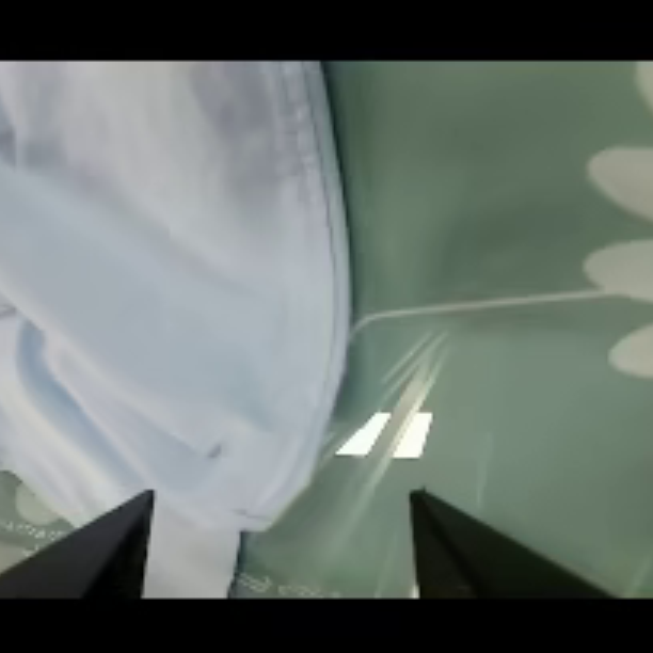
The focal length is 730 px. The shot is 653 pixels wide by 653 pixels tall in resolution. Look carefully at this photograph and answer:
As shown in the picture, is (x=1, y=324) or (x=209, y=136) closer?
(x=209, y=136)

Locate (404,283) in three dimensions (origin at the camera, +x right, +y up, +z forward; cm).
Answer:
(2.1, 1.2, 20.1)

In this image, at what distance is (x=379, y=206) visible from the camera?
0.195 metres

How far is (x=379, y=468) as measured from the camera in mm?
246

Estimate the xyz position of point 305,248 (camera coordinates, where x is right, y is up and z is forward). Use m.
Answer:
(-0.006, 0.022, 0.212)

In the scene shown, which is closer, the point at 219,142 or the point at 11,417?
the point at 219,142

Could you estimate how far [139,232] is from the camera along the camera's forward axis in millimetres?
245

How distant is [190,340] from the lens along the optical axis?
260 millimetres

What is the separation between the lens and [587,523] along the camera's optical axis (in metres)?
0.211

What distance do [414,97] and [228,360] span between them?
116 mm

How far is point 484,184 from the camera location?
0.581 ft

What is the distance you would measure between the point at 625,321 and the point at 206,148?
0.120 m

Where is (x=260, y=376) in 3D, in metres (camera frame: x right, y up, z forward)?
(-0.022, -0.017, 0.250)

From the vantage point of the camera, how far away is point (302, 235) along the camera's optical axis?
8.26 inches

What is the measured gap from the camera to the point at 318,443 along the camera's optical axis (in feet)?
0.830

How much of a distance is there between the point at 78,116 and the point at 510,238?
0.140 m

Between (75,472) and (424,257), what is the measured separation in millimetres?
236

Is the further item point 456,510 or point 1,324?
point 1,324

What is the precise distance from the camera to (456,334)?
203mm

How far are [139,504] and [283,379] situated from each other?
0.079 metres

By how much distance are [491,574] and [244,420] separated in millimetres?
138
